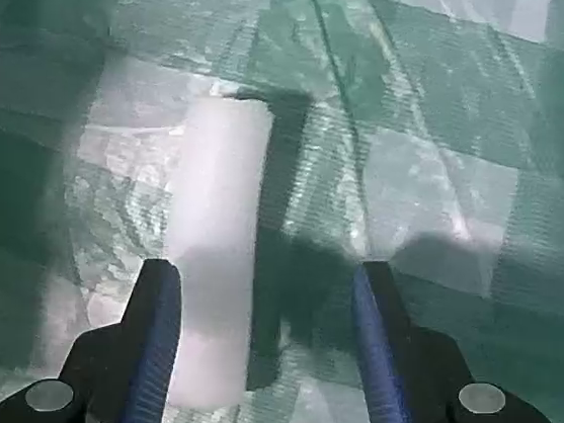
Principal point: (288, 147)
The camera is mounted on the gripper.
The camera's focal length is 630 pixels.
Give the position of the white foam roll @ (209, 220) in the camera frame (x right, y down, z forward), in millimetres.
(-12, 21, 138)

